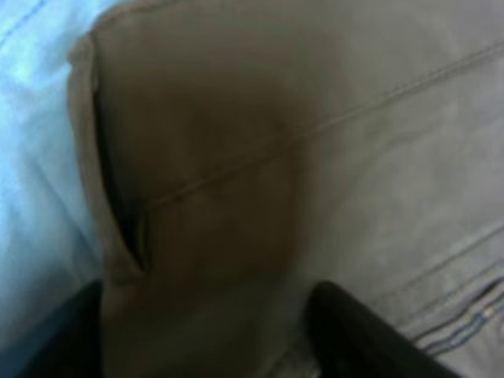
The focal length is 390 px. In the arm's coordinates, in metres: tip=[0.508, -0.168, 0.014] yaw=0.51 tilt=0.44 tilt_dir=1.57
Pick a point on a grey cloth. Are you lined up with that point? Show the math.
Grey cloth: at (337, 100)
Where the gripper would land: (210, 302)
Error right in the image ≈ 0.034 m
Error up in the image ≈ 0.050 m
Image right, in the arm's axes = (cos(yaw), sin(yaw)) = (cos(0.51), sin(0.51)) = (0.873, 0.488)
Image up, in the arm's axes = (-sin(yaw), cos(yaw)) = (-0.488, 0.873)
Move = error right × image right + error up × image up = 0.034 × (0.873, 0.488) + 0.050 × (-0.488, 0.873) = (0.005, 0.060) m
New position = tip + move = (0.508, -0.168) + (0.005, 0.060) = (0.513, -0.108) m
Length of the move = √(0.005² + 0.060²) = 0.060 m
Lined up (within 0.02 m)? 0.060 ≥ 0.02, so no
